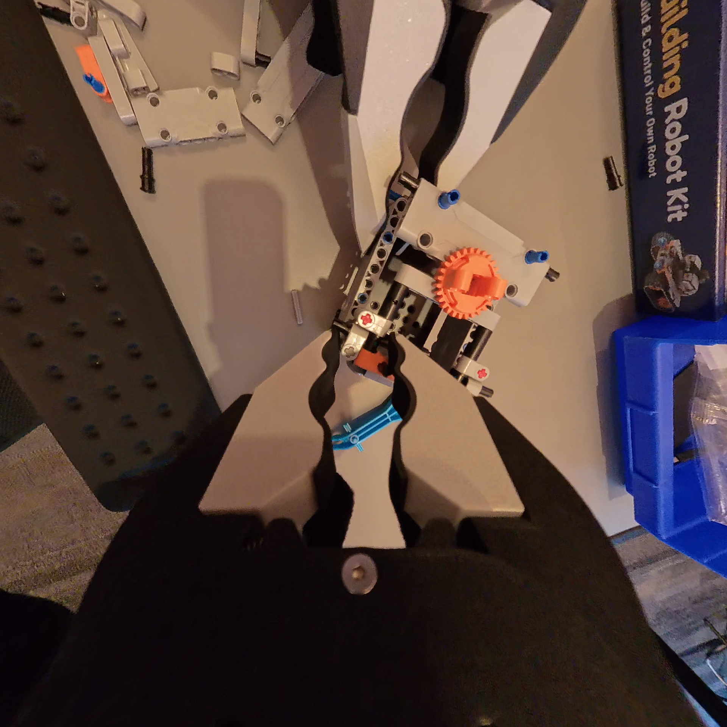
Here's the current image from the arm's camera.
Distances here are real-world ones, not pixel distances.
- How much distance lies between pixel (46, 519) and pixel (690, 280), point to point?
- Close to 153.5 cm.
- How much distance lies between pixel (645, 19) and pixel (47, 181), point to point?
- Close to 36.7 cm.
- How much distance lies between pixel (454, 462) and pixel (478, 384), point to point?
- Close to 8.9 cm.
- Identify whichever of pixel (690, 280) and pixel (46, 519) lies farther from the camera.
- Looks like pixel (46, 519).
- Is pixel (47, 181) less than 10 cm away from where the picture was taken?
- no
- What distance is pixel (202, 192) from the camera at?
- Somewhere near 19.4 cm.
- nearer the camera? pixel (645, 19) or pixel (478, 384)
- It looks like pixel (478, 384) is nearer.
